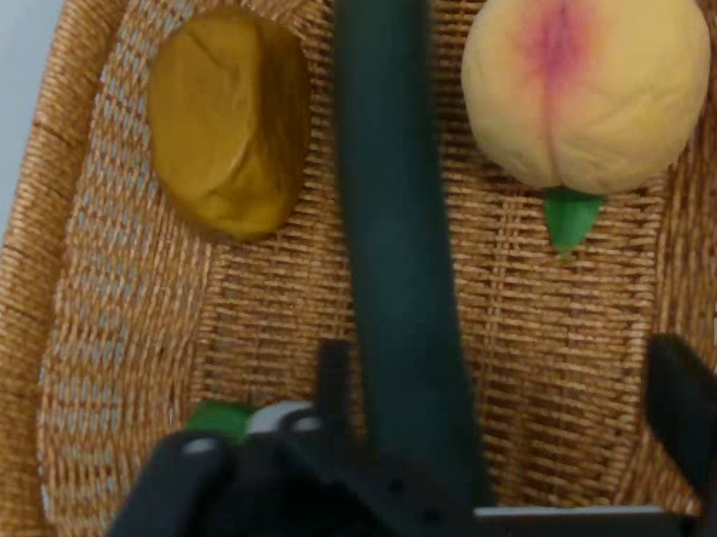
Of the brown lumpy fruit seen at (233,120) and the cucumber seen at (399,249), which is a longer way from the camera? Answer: the brown lumpy fruit
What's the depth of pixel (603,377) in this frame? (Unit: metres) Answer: around 0.297 m
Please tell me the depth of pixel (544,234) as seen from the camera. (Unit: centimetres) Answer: around 31.7 cm
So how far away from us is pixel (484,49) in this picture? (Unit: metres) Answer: around 0.270 m
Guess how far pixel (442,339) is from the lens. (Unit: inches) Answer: around 9.9 in
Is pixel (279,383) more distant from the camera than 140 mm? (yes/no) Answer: yes
